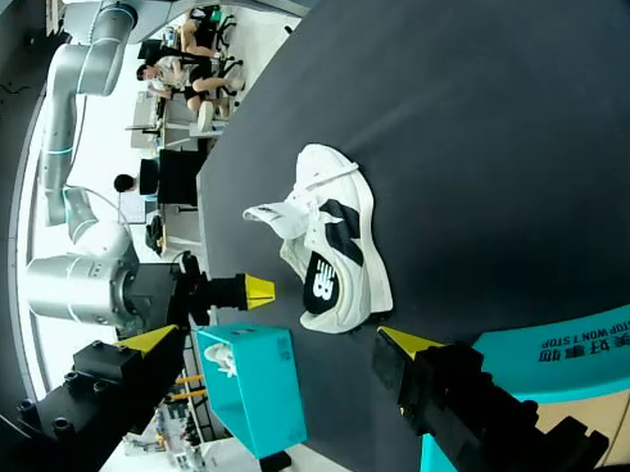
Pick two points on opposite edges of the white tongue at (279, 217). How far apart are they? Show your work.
Physical size ≈ 6.5 cm
Edges: (257, 206), (305, 230)
Apparent size = √((305 − 257)² + (230 − 206)²) = 54 px
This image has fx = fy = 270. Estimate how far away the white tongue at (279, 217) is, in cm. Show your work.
Depth = focal length × physical size / apparent size = 270 × 6.5 / 54 = 32.5 cm
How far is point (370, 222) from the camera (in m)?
0.367
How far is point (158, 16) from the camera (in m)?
0.546
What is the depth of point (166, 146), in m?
2.889
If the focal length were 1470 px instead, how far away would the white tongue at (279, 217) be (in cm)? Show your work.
Depth = focal length × physical size / apparent size = 1470 × 6.5 / 54 = 176.9 cm
